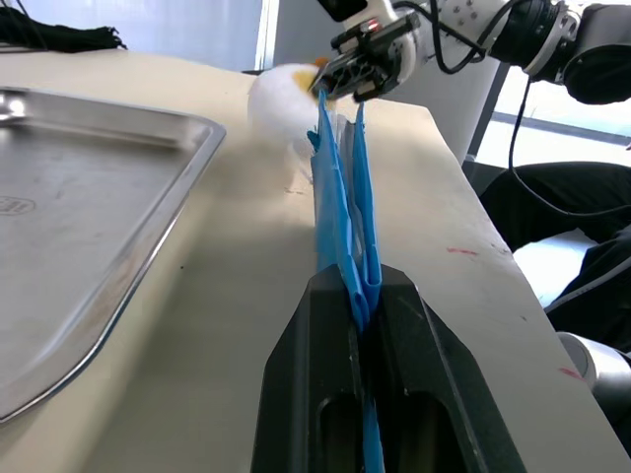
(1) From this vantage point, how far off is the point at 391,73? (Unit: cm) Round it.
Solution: Estimated at 29 cm.
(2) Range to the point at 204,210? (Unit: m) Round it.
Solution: It's roughly 0.25 m from the lens.
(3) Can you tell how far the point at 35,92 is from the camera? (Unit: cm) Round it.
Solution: The point at 35,92 sits about 33 cm away.
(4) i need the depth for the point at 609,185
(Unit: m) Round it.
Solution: Its depth is about 0.97 m.
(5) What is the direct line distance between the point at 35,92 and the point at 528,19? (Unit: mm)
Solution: About 414 mm, straight-line.
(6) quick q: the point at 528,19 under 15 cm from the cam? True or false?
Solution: False.
